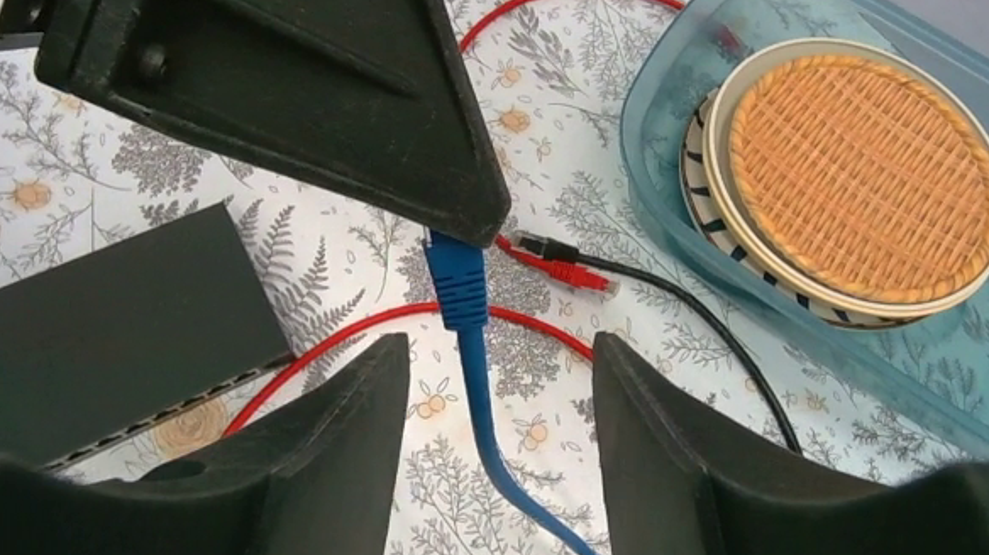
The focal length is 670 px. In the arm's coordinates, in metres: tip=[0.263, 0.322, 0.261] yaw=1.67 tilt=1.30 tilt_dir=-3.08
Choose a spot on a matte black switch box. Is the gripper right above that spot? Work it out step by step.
Matte black switch box: at (100, 347)
Going straight down, the gripper lands at: (488, 374)
Offset right in the picture ≈ -0.183 m
Offset up in the picture ≈ 0.056 m
Picture right, in the arm's axes = (cos(yaw), sin(yaw)) = (cos(1.67), sin(1.67)) = (-0.099, 0.995)
Picture up, in the arm's axes = (-sin(yaw), cos(yaw)) = (-0.995, -0.099)
Move = offset right * picture right + offset up * picture up = -0.183 * (-0.099, 0.995) + 0.056 * (-0.995, -0.099) = (-0.038, -0.188) m
Target = tip + move = (0.263, 0.322) + (-0.038, -0.188) = (0.225, 0.134) m
Distance to move = sqrt((-0.038)^2 + (-0.188)^2) = 0.192 m
Lined up (within 0.02 m)? 0.192 >= 0.02, so no
